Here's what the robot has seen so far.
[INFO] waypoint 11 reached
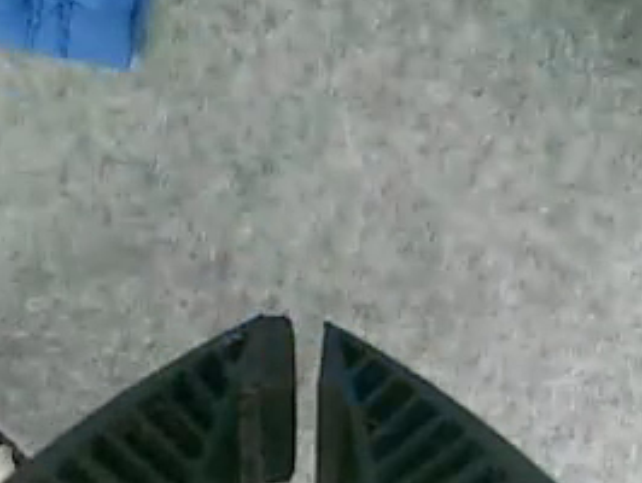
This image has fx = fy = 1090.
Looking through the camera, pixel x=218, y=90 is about 227 millimetres away.
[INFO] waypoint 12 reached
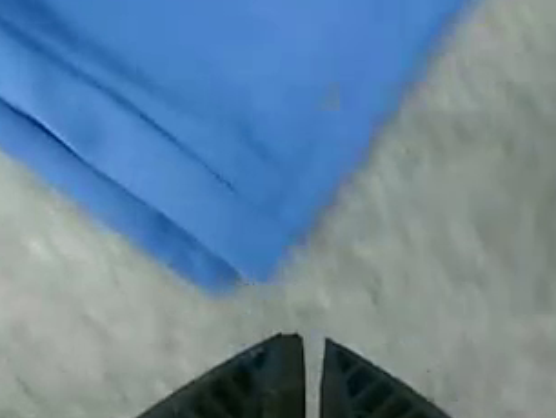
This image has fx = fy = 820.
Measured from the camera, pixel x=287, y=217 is 197 millimetres away.
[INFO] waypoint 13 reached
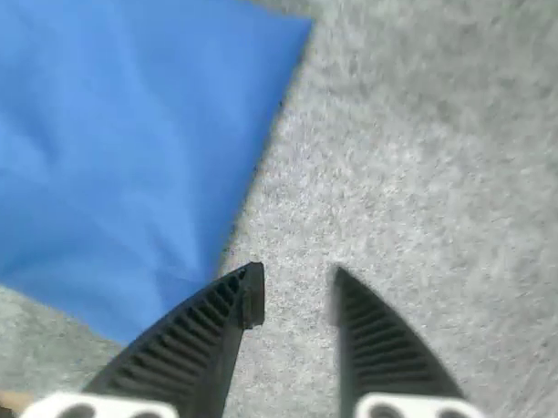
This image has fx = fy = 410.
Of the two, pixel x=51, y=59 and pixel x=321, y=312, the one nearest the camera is pixel x=51, y=59.
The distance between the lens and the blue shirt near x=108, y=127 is 182 millimetres.
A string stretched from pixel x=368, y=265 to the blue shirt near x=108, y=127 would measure 138 millimetres.
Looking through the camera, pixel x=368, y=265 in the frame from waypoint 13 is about 207 millimetres away.
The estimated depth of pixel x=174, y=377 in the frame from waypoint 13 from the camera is 84 millimetres.
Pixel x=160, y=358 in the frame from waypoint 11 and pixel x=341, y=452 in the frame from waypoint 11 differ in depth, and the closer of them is pixel x=341, y=452 in the frame from waypoint 11.
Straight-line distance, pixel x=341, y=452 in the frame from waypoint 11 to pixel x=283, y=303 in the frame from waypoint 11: 125 millimetres.
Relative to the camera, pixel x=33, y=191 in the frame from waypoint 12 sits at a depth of 196 millimetres.
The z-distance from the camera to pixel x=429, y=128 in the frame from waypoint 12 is 194 millimetres.
